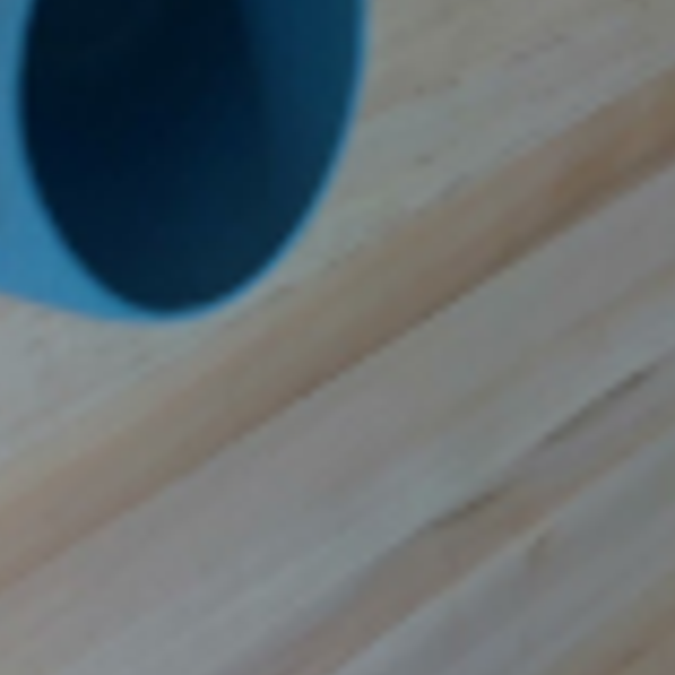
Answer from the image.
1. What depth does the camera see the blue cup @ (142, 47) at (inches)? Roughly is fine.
Maybe 12 inches.
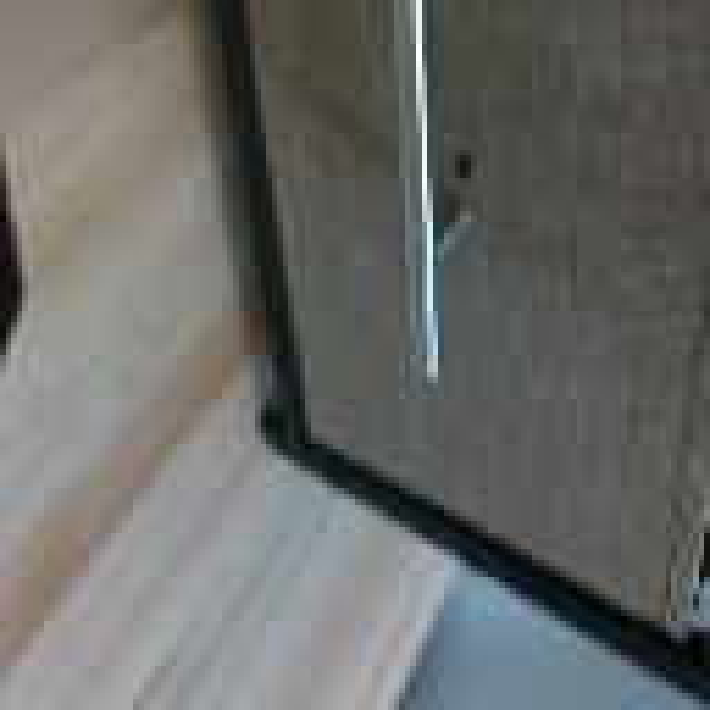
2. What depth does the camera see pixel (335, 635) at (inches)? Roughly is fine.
Maybe 20 inches.
